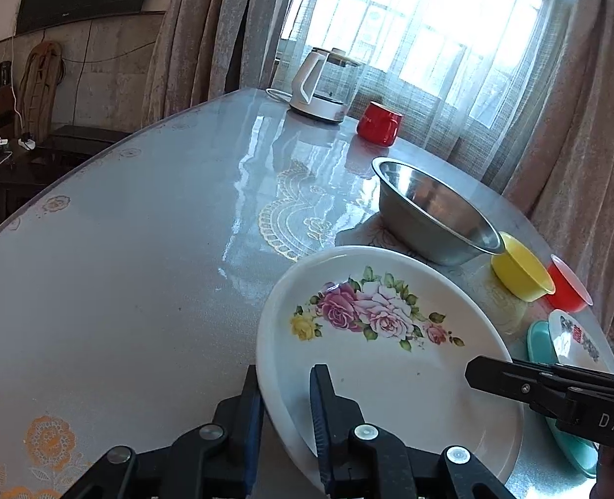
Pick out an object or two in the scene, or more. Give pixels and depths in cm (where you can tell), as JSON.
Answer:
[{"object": "white kettle", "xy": [324, 86]}, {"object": "red mug", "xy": [380, 123], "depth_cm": 60.9}, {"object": "yellow bowl", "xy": [521, 269], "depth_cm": 30.2}, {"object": "red bowl", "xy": [568, 284]}, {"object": "steel bowl", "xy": [432, 210]}, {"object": "glass-topped table", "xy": [116, 269]}]

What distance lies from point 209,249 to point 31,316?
13.0 centimetres

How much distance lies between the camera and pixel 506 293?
1.065 feet

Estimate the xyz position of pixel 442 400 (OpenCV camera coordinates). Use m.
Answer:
(0.076, 0.079, 0.139)

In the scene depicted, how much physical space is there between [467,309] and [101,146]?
4.520ft

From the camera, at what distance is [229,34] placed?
2.641 ft

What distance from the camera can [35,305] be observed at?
12.2cm

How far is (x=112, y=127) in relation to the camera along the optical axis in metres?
1.191

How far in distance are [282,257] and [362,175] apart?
0.265 meters

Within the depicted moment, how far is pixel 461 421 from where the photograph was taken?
0.426ft

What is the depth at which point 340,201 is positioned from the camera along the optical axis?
33.5cm

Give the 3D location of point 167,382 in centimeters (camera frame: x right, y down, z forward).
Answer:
(-6.7, 6.2, 12.4)

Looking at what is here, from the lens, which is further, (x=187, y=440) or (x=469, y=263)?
(x=469, y=263)

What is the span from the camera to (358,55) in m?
0.984

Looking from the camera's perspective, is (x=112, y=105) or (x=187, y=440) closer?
(x=187, y=440)

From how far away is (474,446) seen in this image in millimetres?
115

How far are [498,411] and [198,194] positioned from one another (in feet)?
0.919
